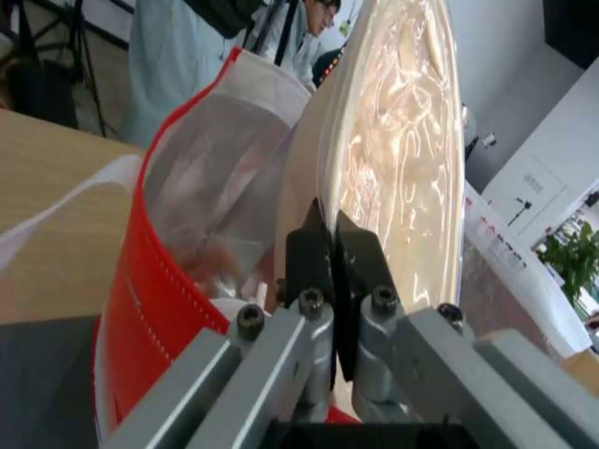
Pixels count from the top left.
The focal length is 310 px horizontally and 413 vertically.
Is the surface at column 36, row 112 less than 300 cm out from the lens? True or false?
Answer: true
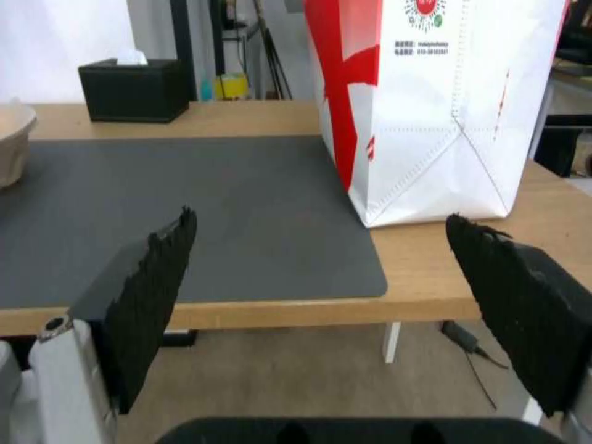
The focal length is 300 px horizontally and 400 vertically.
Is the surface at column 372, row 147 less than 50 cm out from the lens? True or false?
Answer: true
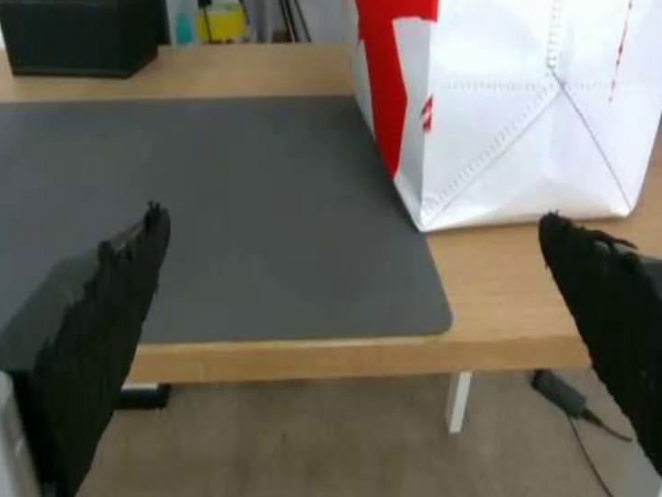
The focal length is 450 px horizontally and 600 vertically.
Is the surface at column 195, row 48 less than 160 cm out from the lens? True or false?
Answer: true
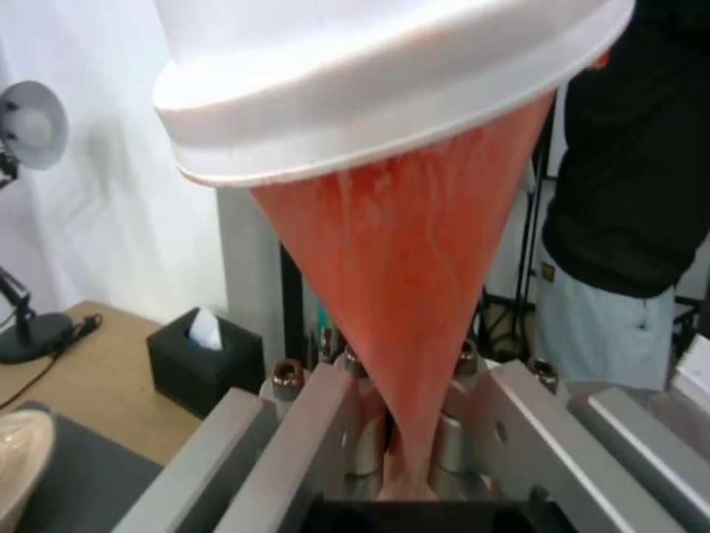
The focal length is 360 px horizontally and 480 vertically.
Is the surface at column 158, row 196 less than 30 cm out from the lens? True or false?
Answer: false
